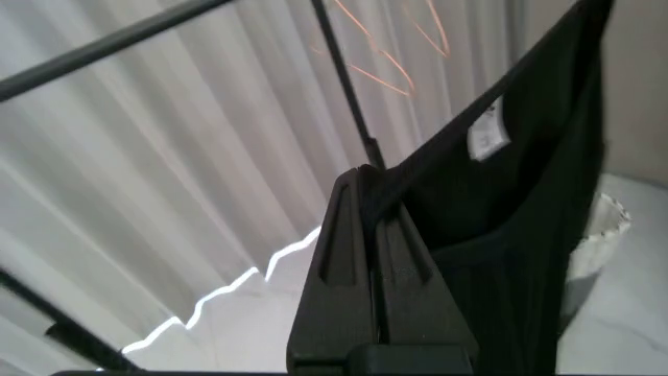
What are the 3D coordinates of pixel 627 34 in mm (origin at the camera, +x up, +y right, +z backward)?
(542, 1015, -1157)

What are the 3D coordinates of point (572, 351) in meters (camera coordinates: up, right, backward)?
(-0.451, 0.674, -0.948)

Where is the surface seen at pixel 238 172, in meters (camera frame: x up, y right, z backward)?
(0.079, -0.404, -1.437)

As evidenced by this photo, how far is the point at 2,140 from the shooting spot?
41.64 inches

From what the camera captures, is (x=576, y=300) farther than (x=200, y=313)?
No

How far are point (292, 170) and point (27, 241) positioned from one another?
3.332 feet

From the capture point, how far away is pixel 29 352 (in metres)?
1.330

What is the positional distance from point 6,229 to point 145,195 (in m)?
0.443

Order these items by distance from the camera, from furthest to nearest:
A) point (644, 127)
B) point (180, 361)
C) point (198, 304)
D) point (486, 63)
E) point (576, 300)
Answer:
1. point (486, 63)
2. point (198, 304)
3. point (180, 361)
4. point (644, 127)
5. point (576, 300)

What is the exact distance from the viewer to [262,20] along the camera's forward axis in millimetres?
1228

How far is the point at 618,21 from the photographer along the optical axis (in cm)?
115.6

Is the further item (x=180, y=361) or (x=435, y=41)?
(x=435, y=41)

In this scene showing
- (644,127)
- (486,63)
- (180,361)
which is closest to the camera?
(644,127)

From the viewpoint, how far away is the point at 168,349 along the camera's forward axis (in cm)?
148.4

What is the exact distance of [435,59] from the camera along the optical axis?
5.458 ft

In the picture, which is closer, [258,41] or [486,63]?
[258,41]

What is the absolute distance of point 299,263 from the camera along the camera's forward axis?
1617 mm

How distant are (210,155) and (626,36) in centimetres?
157.4

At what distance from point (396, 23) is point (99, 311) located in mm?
1796

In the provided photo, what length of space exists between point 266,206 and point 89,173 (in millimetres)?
689

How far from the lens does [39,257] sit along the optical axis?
123.6cm

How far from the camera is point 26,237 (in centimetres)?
119.2

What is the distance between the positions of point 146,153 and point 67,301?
0.703 meters
